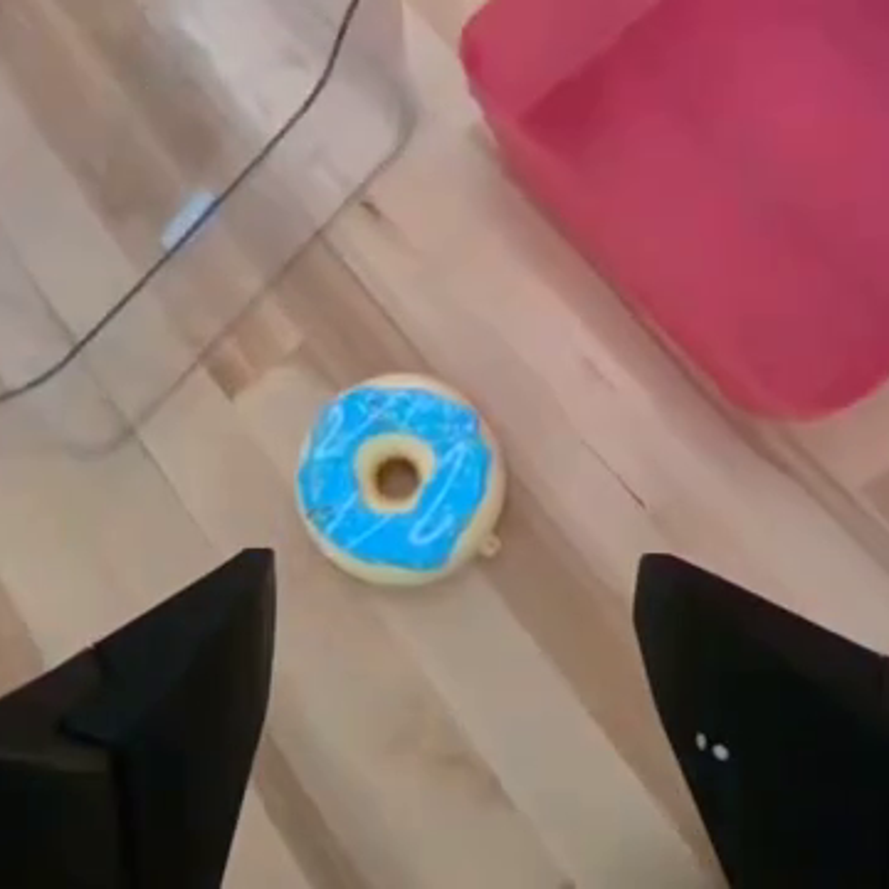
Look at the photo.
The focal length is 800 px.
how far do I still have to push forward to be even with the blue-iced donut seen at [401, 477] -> 0.193 meters
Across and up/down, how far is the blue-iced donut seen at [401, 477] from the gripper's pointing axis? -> 0.004 meters to the left, 0.065 meters down
